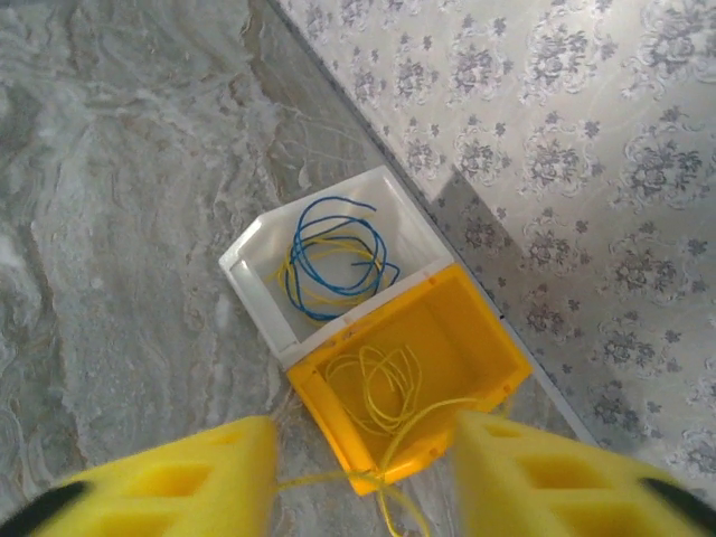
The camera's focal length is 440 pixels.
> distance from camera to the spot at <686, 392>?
37.3cm
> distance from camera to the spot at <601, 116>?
33.0cm
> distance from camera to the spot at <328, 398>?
36.6cm
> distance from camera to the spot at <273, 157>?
50.3cm
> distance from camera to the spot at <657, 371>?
38.6cm
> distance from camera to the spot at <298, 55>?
57.9cm
